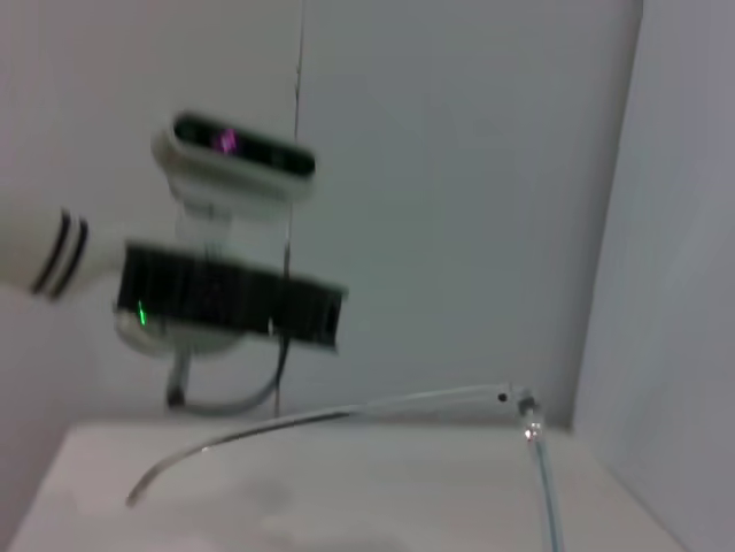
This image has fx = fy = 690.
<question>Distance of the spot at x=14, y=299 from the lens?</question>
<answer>0.796 meters.</answer>
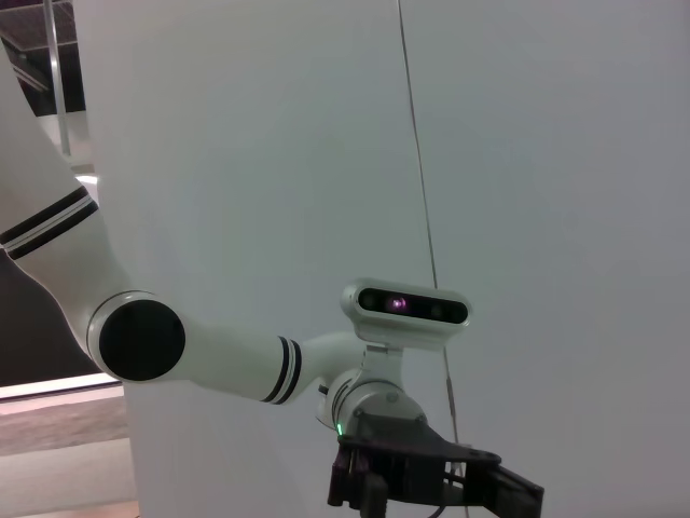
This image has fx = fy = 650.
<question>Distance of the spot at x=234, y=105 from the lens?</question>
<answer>0.816 meters.</answer>
